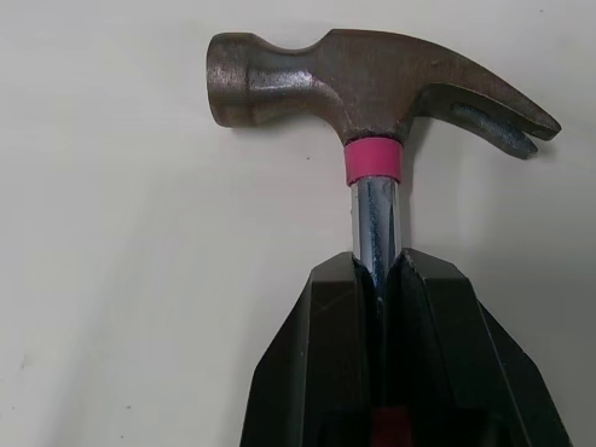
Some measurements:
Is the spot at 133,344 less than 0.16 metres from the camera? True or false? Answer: true
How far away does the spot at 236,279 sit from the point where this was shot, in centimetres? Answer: 10.4
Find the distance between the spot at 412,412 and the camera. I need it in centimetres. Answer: 7.6
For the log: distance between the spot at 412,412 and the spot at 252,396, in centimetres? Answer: 2.9
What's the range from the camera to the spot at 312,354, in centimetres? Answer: 6.4
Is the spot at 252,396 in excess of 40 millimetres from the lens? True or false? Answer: true
